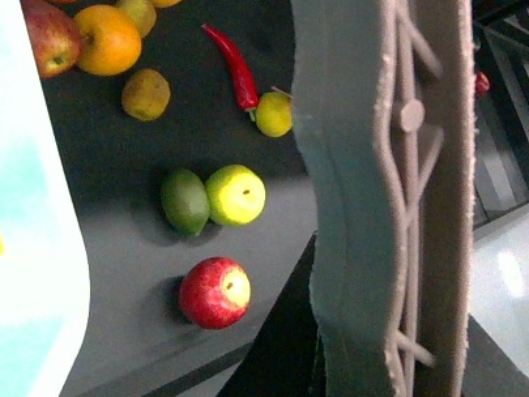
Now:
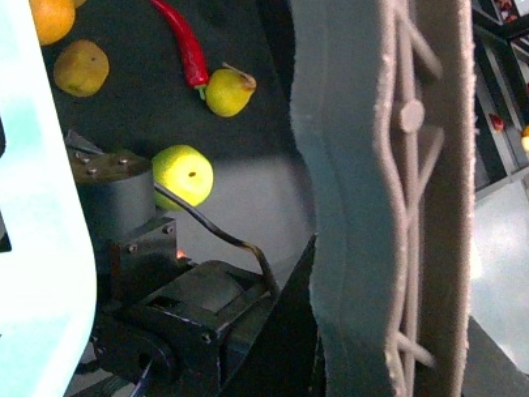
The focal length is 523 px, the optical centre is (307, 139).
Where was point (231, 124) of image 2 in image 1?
[280, 144]
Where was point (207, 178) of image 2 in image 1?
[259, 195]
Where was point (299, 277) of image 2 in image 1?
on the gripper
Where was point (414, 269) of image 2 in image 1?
on the gripper
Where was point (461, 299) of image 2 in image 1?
on the gripper
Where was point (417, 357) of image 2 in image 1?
on the gripper
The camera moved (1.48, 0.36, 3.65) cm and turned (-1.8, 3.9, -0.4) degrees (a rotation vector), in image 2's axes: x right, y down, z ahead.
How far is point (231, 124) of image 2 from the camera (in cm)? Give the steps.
In image 1: (280, 144)
Lens distortion: small
With the camera's turn undone = (280, 144) rotated by (1.8, -3.9, 0.4) degrees = (244, 127)
Shift in x = 244 − 231 = 13 px
Pixels from centre = 244 − 307 = -63 px
Depth = (focal length × move right − pixels from centre × move ahead) ÷ shift = (523 × 1.48 − (-63) × 3.65) ÷ 13 = (774.04 − (-229.95)) ÷ 13 = 1003.99 ÷ 13 = 77.2 cm
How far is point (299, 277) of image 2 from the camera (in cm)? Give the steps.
In image 1: it moves with the camera, so can't triangulate
Estimated depth ≈ 8.1 cm
